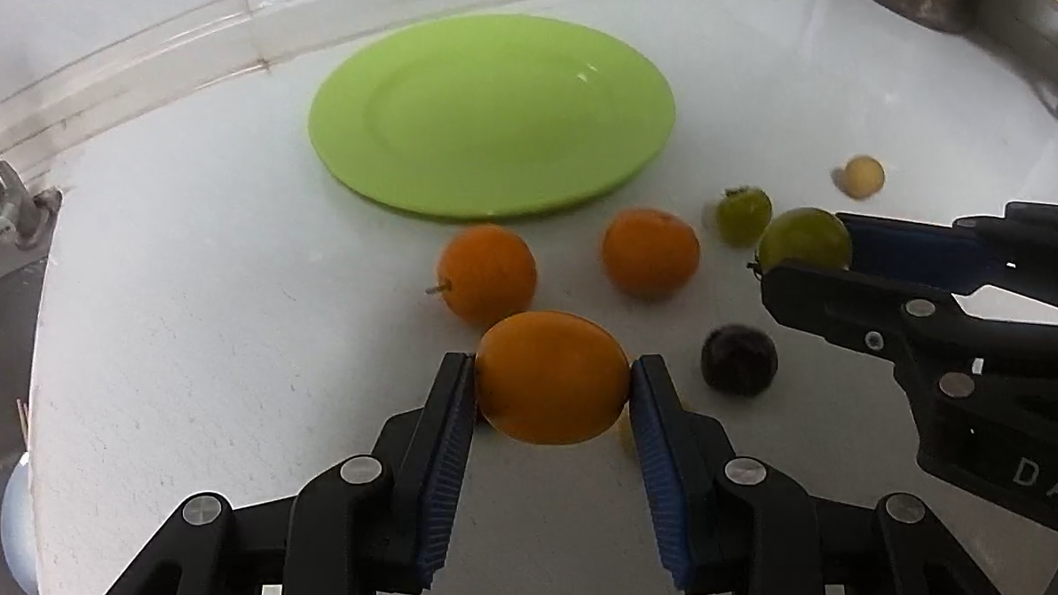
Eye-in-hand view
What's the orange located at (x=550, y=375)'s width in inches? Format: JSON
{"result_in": 1.3}
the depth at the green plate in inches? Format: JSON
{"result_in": 12.7}
